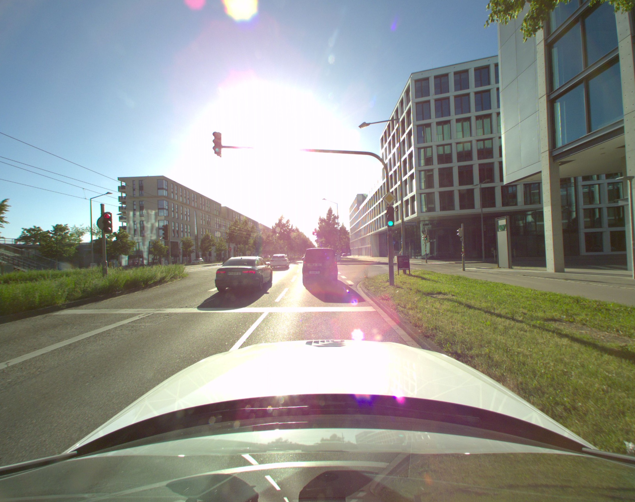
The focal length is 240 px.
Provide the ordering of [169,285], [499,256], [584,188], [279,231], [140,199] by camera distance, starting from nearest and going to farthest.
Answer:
[169,285], [499,256], [584,188], [279,231], [140,199]

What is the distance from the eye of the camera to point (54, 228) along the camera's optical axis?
2845 centimetres

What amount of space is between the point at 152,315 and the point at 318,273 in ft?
21.7

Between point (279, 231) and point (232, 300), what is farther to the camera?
point (279, 231)

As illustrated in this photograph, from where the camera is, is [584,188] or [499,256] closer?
[499,256]

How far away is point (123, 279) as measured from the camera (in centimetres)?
956

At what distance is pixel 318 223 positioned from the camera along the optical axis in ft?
183

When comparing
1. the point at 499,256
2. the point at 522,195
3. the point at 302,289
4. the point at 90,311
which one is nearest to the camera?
the point at 90,311

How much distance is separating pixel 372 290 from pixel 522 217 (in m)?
40.8

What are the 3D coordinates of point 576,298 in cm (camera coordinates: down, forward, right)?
(142, 694, 743)

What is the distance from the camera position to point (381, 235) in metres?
69.5

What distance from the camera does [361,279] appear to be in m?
12.4

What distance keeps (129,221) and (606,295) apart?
88258 millimetres

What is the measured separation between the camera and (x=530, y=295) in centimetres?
724

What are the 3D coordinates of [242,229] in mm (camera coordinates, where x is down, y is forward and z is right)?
(-5290, 63157, -21076)

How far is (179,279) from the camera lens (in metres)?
14.9

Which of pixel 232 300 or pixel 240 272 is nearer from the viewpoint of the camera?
pixel 232 300

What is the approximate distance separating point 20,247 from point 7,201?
51.4m

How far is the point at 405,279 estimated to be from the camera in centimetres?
1145

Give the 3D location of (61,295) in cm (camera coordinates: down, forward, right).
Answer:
(135, 703, -772)

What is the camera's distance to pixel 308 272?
10796mm

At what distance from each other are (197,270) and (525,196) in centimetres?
4175

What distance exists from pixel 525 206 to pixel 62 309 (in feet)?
144
